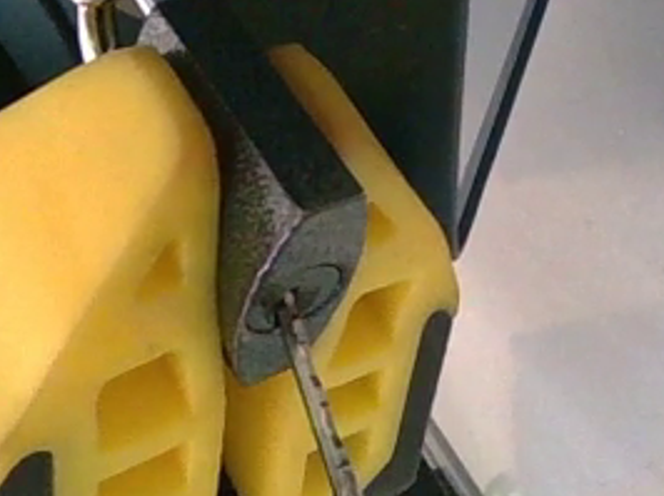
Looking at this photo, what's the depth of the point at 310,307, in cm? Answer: about 9.7 cm
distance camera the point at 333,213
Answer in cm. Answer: about 8.6 cm
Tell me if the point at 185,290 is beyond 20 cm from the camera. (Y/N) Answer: N
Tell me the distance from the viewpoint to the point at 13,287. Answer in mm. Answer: about 89 mm
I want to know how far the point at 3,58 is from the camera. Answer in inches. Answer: about 6.9 in
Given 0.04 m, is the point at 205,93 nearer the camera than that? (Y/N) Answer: N
